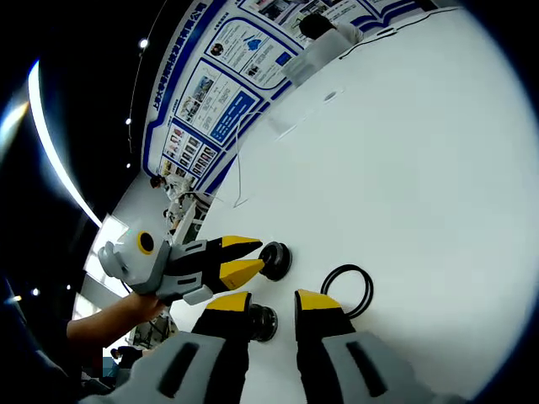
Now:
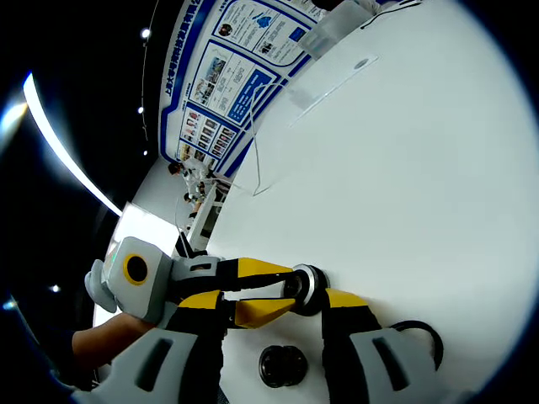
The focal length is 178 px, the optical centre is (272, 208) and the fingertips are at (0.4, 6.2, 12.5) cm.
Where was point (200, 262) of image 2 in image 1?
[192, 244]
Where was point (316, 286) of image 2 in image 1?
[281, 258]
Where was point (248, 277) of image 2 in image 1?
[230, 246]
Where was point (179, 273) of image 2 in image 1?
[176, 254]
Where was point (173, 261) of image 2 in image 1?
[170, 247]
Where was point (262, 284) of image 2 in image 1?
[242, 256]
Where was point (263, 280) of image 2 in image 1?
[241, 251]
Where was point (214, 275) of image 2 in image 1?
[204, 250]
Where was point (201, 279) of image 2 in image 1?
[194, 254]
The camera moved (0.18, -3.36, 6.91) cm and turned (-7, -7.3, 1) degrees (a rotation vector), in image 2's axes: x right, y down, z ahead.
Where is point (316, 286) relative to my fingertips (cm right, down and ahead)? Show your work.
Match in image 1: (281, 258)
Lens distortion: too large to triangulate
Depth by eye ~ 11.8 cm
Right of the camera ~ 3.2 cm
Down from the camera ~ 5.6 cm
Offset = (right, down, depth) - fingertips = (3.2, 5.6, 11.8) - (0.4, 6.2, 12.5) = (2.8, -0.6, -0.7) cm
Would closing now pinch that exact spot? maybe
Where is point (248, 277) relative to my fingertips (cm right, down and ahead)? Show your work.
Match in image 1: (230, 246)
Lens distortion: small
With the camera's turn undone = (230, 246) rotated by (7, 7.3, -1) degrees = (254, 224)
Shift in y = 224 - 277 = -53 px
Pixels from centre = 224 - 208 = 16 px
Depth = (focal length * move down - pixels from centre * move ahead) / shift = (178 * (-3.36) - 16 * 6.91) / (-53) = (-598.08 - 110.56) / (-53) = -708.64 / (-53) = 13.4 cm
Right of the camera ~ -1.9 cm
Down from the camera ~ 5.5 cm
Offset = (right, down, depth) - fingertips = (-1.9, 5.5, 13.4) - (0.4, 6.2, 12.5) = (-2.3, -0.7, 0.9) cm
Would closing now pinch that exact spot? maybe
